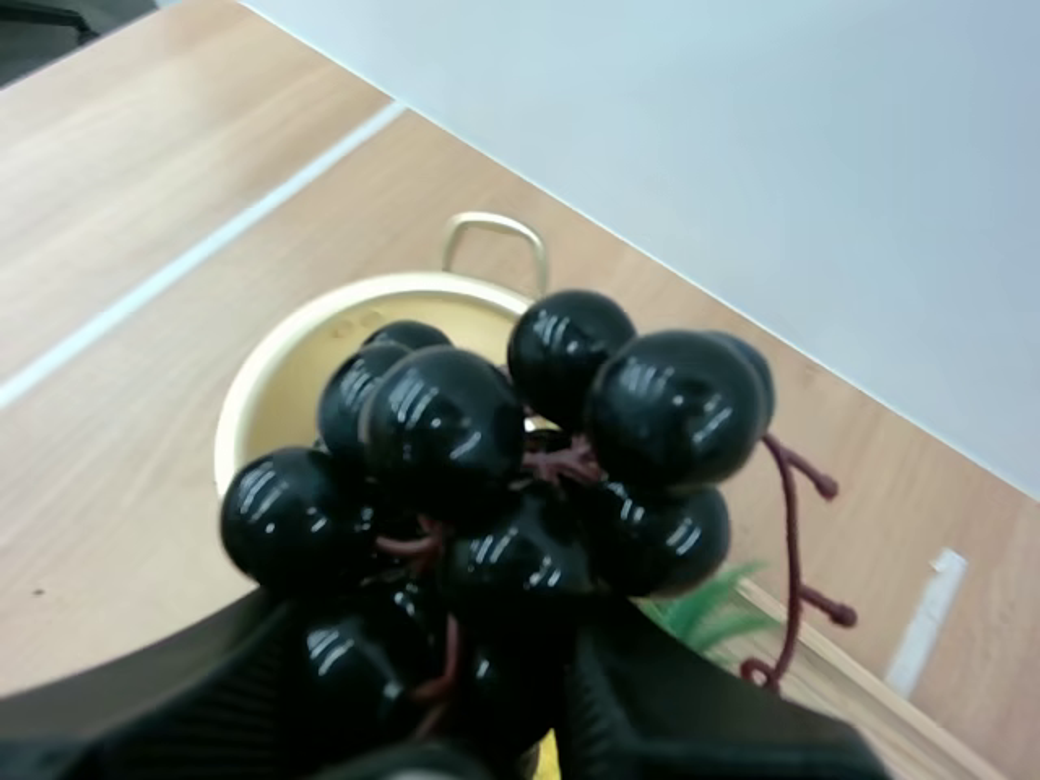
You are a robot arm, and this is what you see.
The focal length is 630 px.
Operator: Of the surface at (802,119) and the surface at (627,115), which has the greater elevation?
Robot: The surface at (802,119) is higher.
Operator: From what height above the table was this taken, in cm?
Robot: It's 31.5 cm up.
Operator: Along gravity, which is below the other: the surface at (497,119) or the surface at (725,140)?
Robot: It's the surface at (497,119).
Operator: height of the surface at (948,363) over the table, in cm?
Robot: It's 5.2 cm up.
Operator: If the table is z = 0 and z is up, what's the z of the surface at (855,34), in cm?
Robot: Its height is 17.3 cm.
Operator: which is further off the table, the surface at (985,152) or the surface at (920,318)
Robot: The surface at (985,152) is higher.
